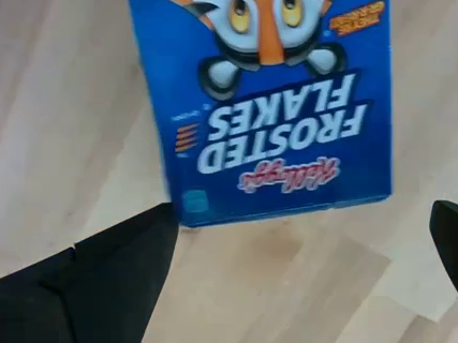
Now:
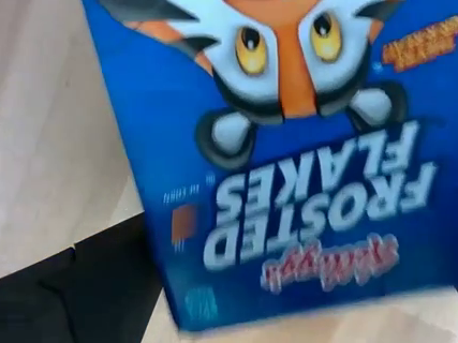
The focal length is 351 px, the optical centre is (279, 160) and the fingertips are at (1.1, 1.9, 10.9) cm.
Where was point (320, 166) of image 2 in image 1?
[284, 102]
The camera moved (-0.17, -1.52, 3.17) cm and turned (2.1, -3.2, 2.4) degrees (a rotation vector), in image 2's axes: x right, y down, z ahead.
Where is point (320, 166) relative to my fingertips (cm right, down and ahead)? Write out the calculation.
Same point in image 1: (284, 102)
Lens distortion: small
Corrected for the turn = (284, 102) rotated by (-2.1, 3.2, -2.4) degrees = (301, 114)
Parallax in y = 114 - 166 = -52 px
Pixels from centre = 114 - 160 = -46 px
Depth = (focal length * move down - pixels from centre * move ahead) / parallax = (351 * (-1.52) - (-46) * 3.17) / (-52) = (-533.52 - (-145.82)) / (-52) = -387.7 / (-52) = 7.5 cm
Right of the camera = (x - centre x) * depth / focal length = (320 - 279) * 7.5 / 351 = 0.9 cm
Down from the camera = (y - centre y) * depth / focal length = (166 - 160) * 7.5 / 351 = 0.1 cm
Offset = (right, down, depth) - fingertips = (0.9, 0.1, 7.5) - (1.1, 1.9, 10.9) = (-0.2, -1.8, -3.4) cm
Between the fingers? no
